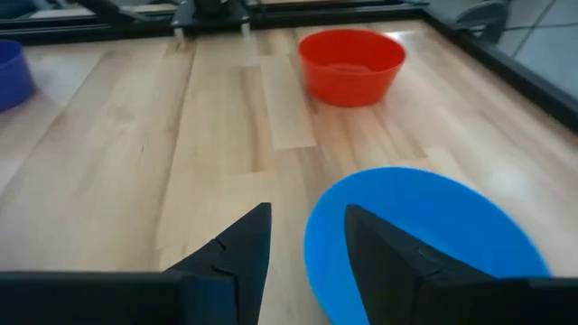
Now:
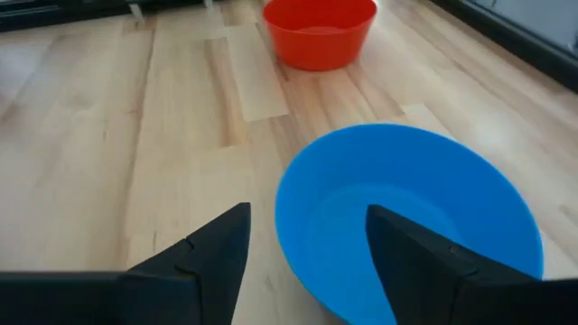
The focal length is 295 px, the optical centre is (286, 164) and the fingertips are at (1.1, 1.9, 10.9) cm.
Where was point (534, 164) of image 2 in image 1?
[552, 217]
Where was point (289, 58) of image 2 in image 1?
[319, 92]
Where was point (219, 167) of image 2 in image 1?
[248, 190]
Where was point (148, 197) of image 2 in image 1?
[180, 212]
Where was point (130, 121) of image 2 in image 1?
[167, 138]
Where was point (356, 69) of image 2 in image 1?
[382, 108]
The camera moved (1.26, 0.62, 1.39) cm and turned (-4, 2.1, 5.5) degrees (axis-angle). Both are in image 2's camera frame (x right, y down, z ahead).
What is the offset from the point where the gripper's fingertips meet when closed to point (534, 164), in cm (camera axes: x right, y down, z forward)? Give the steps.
Match in image 1: (552, 217)
Lens distortion: small
Corrected for the turn = (552, 217) rotated by (4, -2.1, -5.5) degrees = (534, 171)
Shift in y = 171 - 164 = 7 px, too small to triangulate
Depth ≈ 21.2 cm
Right of the camera ≈ 18.1 cm
Down from the camera ≈ 0.0 cm
From the fingertips = (right, down, depth) - fingertips = (18.1, 0.0, 21.2) - (1.1, 1.9, 10.9) = (17.0, -1.9, 10.3) cm
Would the fingertips close on that exact spot? no
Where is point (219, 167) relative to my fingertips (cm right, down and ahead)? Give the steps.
Match in image 1: (248, 190)
Lens distortion: small
Corrected for the turn = (248, 190) rotated by (4, -2.1, -5.5) degrees = (239, 173)
Shift in x = 239 - 219 = 20 px
Pixels from centre = 239 - 286 = -47 px
Depth = (focal length × move right - pixels from centre × move ahead) / shift = (295 × 1.26 - (-47) × 1.39) / 20 = (371.7 - (-65.33)) / 20 = 437.03 / 20 = 21.9 cm
Right of the camera = (x - centre x) × depth / focal length = (219 - 286) × 21.9 / 295 = -5.0 cm
Down from the camera = (y - centre y) × depth / focal length = (167 - 164) × 21.9 / 295 = 0.2 cm
From the fingertips = (right, down, depth) - fingertips = (-5.0, 0.2, 21.9) - (1.1, 1.9, 10.9) = (-6.1, -1.7, 11.0) cm
Would the fingertips close on that exact spot? no
